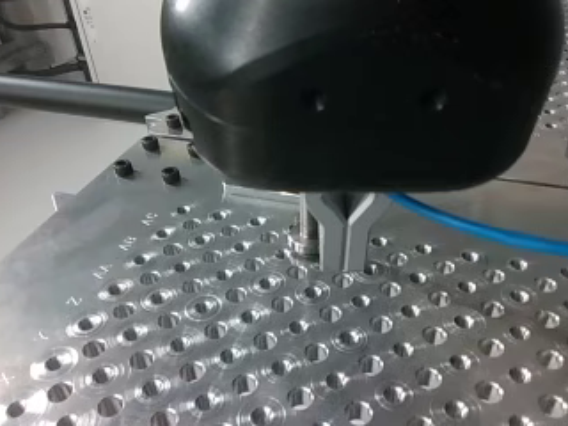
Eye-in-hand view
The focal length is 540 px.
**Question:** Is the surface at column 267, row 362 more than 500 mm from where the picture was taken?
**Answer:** nope

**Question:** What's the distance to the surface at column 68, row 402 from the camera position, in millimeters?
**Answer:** 180 mm

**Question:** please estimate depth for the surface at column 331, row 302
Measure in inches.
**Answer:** 8.5 in

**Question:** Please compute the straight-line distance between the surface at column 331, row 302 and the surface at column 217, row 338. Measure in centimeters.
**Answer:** 4.7 cm

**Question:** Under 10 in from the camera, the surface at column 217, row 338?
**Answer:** yep

